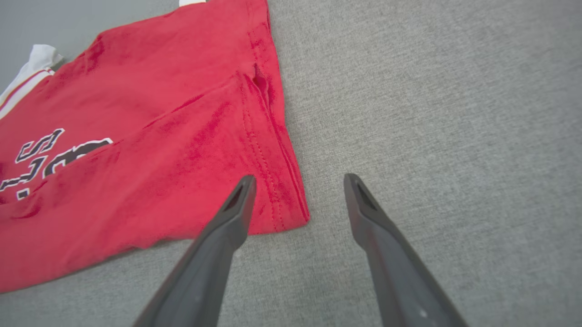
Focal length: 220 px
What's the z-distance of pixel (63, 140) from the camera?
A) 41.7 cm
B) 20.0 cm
B
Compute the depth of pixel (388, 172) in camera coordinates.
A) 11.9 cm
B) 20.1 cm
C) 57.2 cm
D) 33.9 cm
A
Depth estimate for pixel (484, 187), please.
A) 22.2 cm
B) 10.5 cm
B
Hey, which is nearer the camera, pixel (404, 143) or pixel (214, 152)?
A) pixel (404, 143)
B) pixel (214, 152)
A
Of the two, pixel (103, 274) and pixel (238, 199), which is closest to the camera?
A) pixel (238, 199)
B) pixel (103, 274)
A
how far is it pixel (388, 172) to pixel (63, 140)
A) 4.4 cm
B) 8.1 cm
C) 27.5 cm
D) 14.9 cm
C
